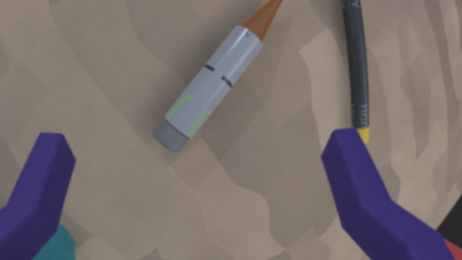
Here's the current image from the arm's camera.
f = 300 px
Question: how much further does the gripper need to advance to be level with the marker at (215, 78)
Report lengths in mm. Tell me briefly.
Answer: Roughly 51 millimeters ahead of the tips.

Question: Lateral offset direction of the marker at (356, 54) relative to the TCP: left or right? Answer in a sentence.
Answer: That's right.

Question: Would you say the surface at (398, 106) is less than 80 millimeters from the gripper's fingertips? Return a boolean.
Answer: false

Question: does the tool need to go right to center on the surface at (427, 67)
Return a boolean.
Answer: true

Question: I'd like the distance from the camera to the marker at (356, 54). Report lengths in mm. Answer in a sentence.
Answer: It's roughly 169 millimeters from the lens.

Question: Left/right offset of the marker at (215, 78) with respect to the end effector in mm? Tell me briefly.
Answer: Close to 9 millimeters to the right.

